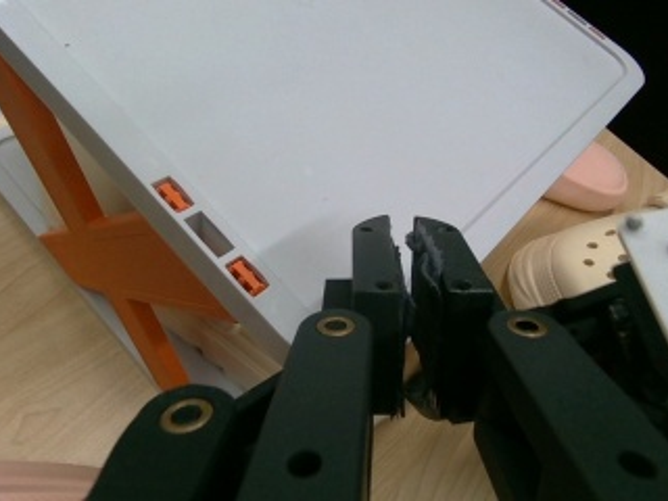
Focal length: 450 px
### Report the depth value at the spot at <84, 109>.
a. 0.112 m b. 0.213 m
a.

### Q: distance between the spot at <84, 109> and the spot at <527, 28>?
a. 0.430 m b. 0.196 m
b.

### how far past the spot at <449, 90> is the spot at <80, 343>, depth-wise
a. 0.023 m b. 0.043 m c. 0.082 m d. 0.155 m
c.

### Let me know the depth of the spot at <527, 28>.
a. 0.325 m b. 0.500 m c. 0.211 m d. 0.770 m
c.

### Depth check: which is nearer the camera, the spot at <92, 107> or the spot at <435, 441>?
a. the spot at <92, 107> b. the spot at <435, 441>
a.

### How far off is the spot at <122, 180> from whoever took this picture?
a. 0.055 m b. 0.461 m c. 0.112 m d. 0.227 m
c.

